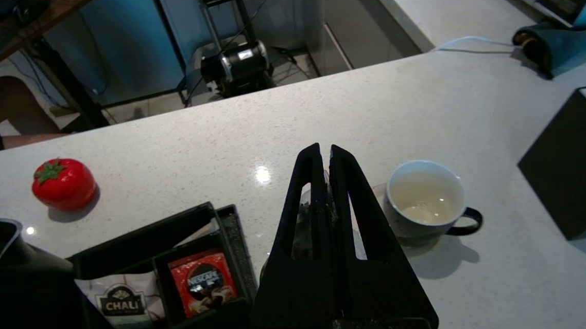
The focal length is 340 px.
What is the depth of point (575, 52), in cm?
59.4
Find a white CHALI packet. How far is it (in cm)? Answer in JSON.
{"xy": [121, 303], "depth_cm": 37.7}
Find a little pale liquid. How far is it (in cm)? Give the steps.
Position in the image: (421, 198)
Opposite edges: (392, 198), (462, 198)
Apparent size = 462 - 392 = 70 px
True size ~ 8.0 cm
Depth = focal length * true size / apparent size = 340 * 8.0 / 70 = 38.9 cm
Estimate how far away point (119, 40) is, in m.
1.587
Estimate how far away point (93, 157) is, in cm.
58.2
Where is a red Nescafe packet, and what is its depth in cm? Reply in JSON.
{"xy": [205, 282], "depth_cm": 40.4}
